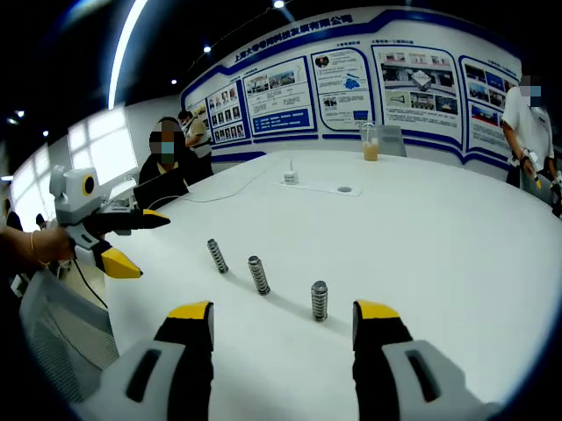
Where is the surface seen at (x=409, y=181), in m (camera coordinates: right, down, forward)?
(0.406, -0.116, 0.491)

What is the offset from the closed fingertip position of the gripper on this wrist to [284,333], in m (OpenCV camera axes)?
(-0.003, 0.063, 0.044)

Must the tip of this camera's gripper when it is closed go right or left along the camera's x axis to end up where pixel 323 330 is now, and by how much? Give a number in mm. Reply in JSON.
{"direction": "right", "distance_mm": 38}

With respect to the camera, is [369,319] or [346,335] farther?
[346,335]

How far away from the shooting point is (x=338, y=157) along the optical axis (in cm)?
85.2

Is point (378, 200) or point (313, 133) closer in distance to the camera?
point (378, 200)

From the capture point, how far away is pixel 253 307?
206 mm

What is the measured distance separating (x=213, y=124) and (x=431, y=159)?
3772 mm

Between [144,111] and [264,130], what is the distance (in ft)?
11.091

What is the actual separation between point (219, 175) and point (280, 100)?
1997 mm

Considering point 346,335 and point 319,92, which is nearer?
point 346,335

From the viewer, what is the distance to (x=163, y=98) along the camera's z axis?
325.4 centimetres

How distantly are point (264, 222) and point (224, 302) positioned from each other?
7.98 inches

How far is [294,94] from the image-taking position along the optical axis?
2059 mm

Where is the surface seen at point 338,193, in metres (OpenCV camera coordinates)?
(0.142, -0.061, 0.466)

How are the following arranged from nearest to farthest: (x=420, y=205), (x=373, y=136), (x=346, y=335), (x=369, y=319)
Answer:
(x=369, y=319) → (x=346, y=335) → (x=420, y=205) → (x=373, y=136)

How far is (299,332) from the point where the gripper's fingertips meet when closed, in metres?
0.076

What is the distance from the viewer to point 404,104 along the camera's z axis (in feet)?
4.487

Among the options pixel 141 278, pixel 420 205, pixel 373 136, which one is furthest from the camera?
pixel 373 136

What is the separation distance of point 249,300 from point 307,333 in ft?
0.284

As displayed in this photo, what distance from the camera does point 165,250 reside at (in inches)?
13.45

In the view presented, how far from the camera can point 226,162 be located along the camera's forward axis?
366.1 centimetres

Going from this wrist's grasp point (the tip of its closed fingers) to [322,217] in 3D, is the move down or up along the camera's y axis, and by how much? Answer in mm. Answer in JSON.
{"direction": "up", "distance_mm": 61}

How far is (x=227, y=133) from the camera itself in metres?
3.175

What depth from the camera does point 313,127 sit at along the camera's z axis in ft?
7.202

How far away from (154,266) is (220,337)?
229 millimetres

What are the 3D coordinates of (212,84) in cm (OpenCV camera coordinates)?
(-141.3, -259.9, 273.6)
